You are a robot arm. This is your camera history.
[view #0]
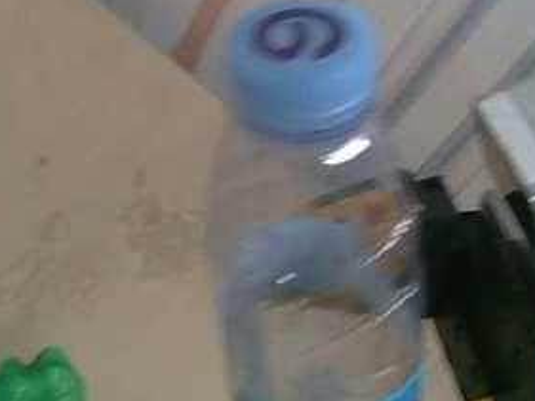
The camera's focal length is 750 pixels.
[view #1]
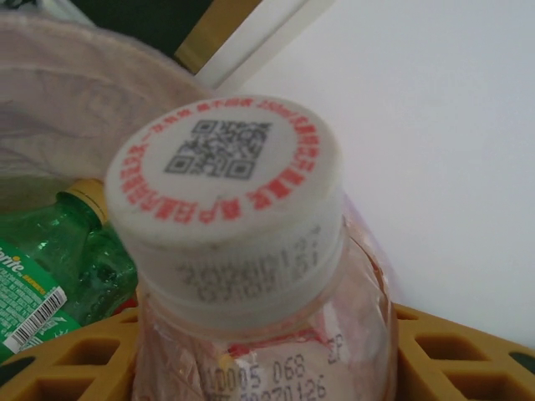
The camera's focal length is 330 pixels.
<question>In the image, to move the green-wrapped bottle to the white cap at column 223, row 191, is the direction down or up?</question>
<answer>up</answer>
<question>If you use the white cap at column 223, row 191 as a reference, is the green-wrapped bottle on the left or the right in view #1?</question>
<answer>left</answer>
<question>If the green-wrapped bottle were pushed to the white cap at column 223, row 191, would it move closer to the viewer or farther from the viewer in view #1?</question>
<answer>closer</answer>
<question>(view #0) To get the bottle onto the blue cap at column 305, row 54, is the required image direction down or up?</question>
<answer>up</answer>
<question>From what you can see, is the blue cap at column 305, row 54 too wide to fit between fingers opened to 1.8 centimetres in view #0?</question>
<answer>yes</answer>
